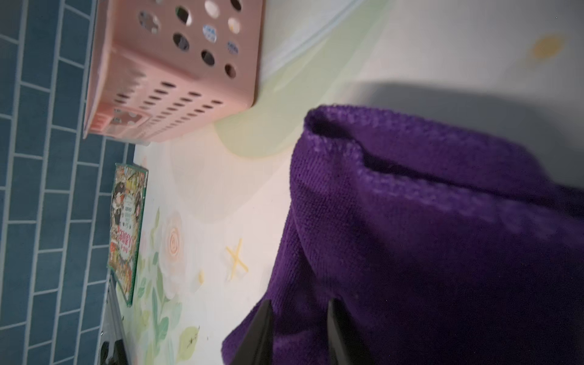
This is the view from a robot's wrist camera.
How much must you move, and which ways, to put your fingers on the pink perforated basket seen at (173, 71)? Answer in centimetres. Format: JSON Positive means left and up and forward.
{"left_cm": 6.6, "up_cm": 9.1, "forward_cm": 6.1}
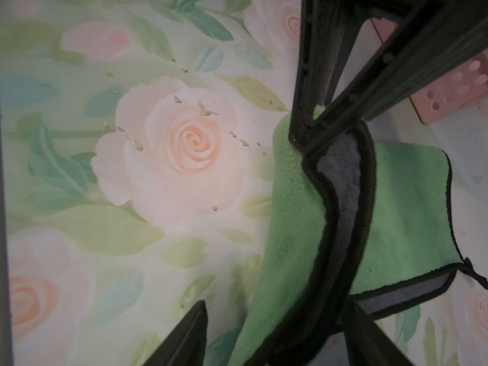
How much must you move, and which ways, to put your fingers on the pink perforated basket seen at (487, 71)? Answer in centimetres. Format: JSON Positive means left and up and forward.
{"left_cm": -21.6, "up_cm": 9.4, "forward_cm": 17.1}
